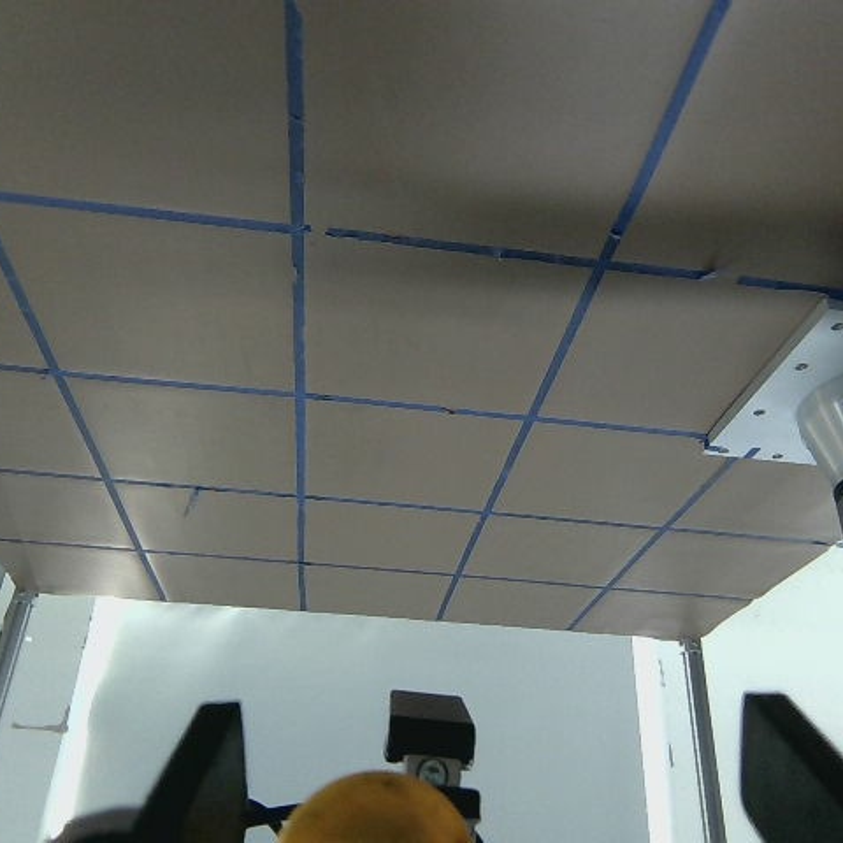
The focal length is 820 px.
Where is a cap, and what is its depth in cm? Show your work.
Pixel: (380, 808)
Endpoints: (299, 806), (453, 806)
Span in the image = 453 − 299 = 154 px
True span ≈ 4.6 cm
Distance = focal length × true span ÷ span in the image = 820 × 4.6 ÷ 154 = 24.5 cm
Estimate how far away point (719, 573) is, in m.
1.21
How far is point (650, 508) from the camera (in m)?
1.03
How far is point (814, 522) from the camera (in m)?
1.05
